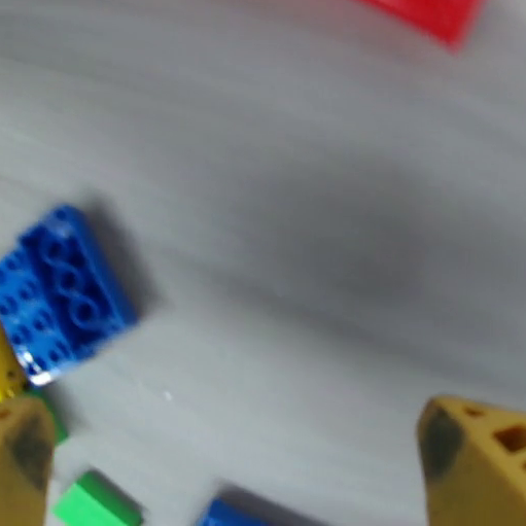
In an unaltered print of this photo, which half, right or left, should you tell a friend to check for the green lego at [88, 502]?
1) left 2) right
1
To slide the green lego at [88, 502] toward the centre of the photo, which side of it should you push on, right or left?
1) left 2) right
1
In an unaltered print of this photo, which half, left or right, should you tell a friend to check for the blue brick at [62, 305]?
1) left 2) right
1
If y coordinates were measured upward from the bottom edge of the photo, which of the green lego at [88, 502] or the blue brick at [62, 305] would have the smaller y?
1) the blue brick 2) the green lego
2
